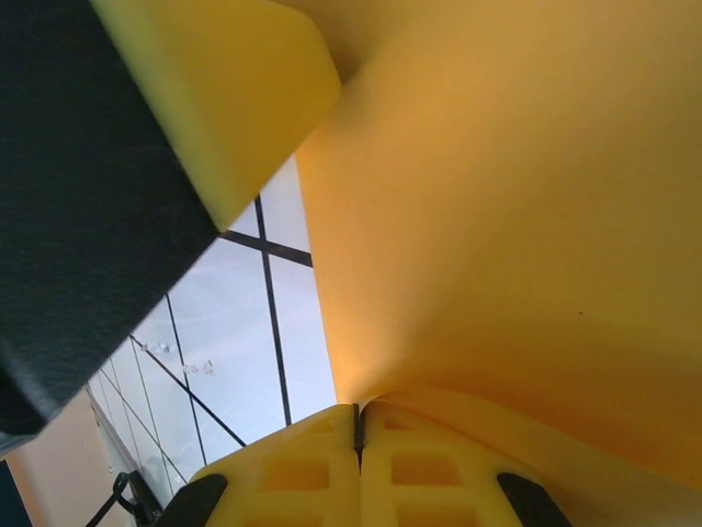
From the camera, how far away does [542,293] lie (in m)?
0.069

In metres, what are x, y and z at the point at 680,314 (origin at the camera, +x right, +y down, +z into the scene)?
(0.043, 0.006, 0.056)

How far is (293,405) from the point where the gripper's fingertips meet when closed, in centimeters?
5.9

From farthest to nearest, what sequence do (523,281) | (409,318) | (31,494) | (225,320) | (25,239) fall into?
(31,494) > (225,320) > (409,318) > (523,281) > (25,239)

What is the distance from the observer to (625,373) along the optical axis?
6.3 cm

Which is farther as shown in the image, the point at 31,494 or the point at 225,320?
the point at 31,494

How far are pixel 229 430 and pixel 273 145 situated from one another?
0.173 meters

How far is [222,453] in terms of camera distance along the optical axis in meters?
0.222

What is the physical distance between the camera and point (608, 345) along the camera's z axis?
0.064 metres

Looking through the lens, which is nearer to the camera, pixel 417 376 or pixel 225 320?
pixel 417 376

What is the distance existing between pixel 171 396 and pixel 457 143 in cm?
25.5

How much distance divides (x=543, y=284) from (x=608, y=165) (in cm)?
2.0

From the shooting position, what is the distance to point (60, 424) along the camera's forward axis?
606 mm

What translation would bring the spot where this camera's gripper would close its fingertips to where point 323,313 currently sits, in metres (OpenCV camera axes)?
(-0.010, -0.022, 0.024)

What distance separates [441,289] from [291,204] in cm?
4.9

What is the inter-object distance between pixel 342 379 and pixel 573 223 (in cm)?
7.5

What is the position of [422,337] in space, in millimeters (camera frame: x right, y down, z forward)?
(15, 15, 92)

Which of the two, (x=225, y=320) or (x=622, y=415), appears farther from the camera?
(x=225, y=320)

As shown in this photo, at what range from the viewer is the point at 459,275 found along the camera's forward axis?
0.265 ft

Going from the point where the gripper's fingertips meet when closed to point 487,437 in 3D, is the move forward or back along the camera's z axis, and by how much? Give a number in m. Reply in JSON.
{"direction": "back", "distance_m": 0.017}

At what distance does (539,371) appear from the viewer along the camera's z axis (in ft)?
0.242

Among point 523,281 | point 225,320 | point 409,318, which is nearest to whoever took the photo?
point 523,281

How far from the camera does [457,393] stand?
0.088m

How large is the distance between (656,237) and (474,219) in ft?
0.089

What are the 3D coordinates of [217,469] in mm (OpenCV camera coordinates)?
(-20, 31, 65)

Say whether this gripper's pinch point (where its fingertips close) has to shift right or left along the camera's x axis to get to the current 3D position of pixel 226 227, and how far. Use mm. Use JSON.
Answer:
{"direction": "left", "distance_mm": 19}

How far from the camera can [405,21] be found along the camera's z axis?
74 millimetres
